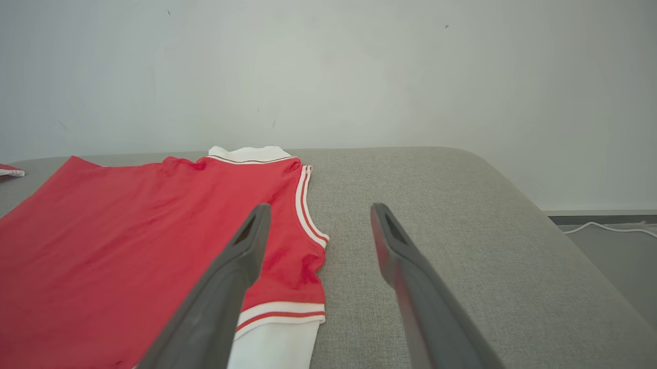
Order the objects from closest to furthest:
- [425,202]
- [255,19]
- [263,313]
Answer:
[263,313], [425,202], [255,19]

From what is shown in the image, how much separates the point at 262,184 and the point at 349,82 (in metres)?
0.332

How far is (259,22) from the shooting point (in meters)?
0.498

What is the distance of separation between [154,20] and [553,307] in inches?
30.16

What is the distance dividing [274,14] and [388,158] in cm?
36.3

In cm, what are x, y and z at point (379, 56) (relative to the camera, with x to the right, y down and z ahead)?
(10.9, -26.7, 52.3)

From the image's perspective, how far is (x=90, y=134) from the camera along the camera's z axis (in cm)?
64.2

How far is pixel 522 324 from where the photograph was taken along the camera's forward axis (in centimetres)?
20.1

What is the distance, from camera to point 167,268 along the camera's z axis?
0.795 ft

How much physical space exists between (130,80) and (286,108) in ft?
1.192

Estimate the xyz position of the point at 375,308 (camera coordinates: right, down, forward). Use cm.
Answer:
(4.1, 10.6, 21.4)

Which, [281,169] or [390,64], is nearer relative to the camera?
[281,169]

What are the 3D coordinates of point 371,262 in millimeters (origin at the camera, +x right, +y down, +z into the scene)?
(44, 78, 247)

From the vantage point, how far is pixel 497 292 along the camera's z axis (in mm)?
224

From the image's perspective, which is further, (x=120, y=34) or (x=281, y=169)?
(x=120, y=34)

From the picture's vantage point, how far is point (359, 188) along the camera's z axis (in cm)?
34.8

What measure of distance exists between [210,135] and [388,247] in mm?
647

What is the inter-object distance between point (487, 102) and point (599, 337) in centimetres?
50.7

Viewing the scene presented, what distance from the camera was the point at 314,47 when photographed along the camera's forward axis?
51.8cm

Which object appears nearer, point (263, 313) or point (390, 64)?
point (263, 313)

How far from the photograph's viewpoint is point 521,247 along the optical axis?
0.880 feet

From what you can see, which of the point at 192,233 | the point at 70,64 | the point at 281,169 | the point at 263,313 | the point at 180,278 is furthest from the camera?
the point at 70,64

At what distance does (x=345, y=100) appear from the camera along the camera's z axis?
0.574m
